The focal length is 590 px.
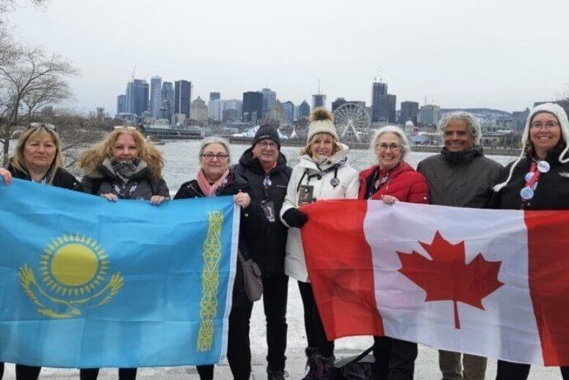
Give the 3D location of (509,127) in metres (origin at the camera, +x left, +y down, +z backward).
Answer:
(-21.81, -6.05, -57.36)

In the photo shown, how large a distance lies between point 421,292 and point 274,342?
1.32 metres

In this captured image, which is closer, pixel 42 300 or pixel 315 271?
pixel 42 300

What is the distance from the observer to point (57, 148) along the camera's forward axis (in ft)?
12.7

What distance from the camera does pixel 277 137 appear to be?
444 centimetres

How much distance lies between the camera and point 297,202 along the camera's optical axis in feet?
14.3

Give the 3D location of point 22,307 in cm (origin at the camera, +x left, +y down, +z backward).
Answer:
(159, 71, -356)

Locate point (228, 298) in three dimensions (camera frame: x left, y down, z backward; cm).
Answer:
(37, 71, -390)

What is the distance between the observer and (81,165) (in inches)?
155

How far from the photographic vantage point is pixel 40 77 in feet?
83.0

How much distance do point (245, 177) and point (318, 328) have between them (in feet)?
4.13

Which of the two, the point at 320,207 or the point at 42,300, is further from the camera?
the point at 320,207

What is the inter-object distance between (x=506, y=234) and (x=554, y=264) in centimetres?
34

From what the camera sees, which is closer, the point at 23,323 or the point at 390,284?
the point at 23,323

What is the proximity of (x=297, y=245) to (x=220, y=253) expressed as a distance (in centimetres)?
71

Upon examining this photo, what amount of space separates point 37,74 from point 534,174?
2504 centimetres

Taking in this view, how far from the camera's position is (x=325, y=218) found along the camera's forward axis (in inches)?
171

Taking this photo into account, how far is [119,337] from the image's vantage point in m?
3.73

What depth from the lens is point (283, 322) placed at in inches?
186

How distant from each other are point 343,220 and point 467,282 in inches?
37.7

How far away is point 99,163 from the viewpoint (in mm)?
3928
